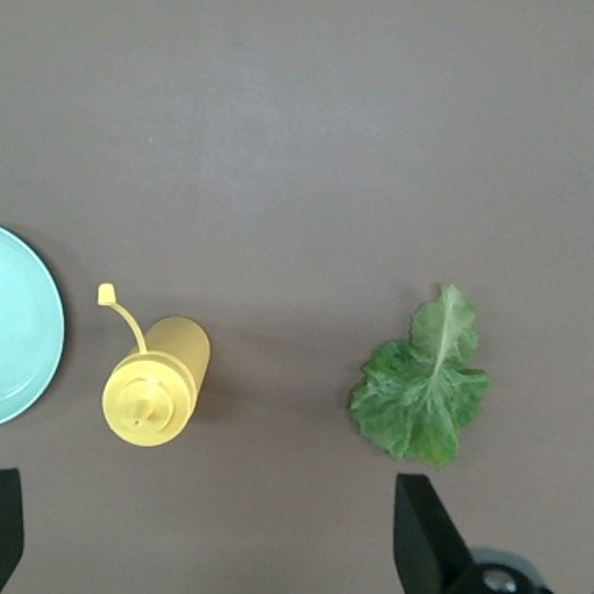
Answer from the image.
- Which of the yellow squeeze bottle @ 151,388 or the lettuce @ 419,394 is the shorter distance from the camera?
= yellow squeeze bottle
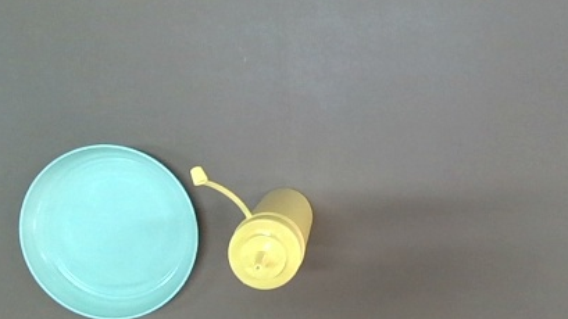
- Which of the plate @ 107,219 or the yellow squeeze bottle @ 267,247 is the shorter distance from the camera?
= yellow squeeze bottle
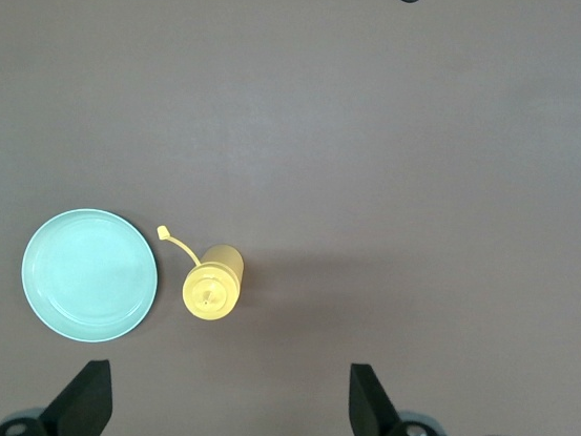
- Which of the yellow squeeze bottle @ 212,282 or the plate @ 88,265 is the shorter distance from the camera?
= yellow squeeze bottle
